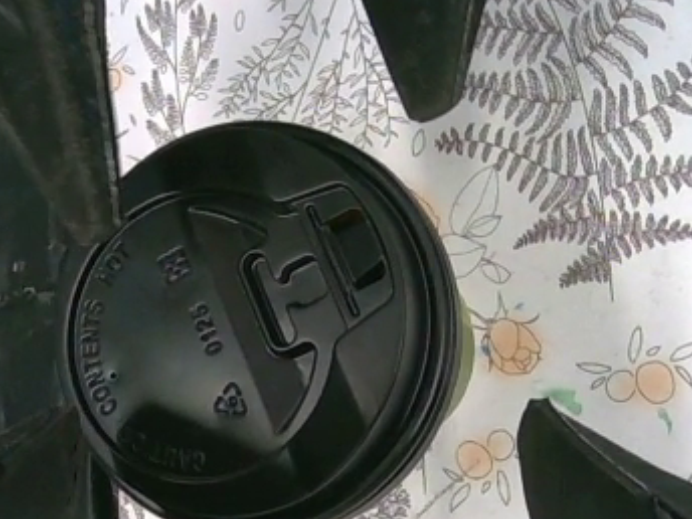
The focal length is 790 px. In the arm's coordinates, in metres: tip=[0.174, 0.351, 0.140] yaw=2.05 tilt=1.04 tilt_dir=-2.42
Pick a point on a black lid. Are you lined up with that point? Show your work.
Black lid: at (262, 336)
Where the gripper would land if lowered vertically: (304, 426)
Offset right in the image ≈ -0.009 m
Offset up in the image ≈ 0.017 m
Image right, in the arm's axes = (cos(yaw), sin(yaw)) = (cos(2.05), sin(2.05)) = (-0.461, 0.887)
Image up, in the arm's axes = (-sin(yaw), cos(yaw)) = (-0.887, -0.461)
Move = offset right * image right + offset up * image up = -0.009 * (-0.461, 0.887) + 0.017 * (-0.887, -0.461) = (-0.011, -0.016) m
New position = tip + move = (0.174, 0.351) + (-0.011, -0.016) = (0.163, 0.335) m
Length of the move = sqrt((-0.011)^2 + (-0.016)^2) = 0.019 m
Lined up (within 0.02 m)? 0.019 < 0.02, so yes
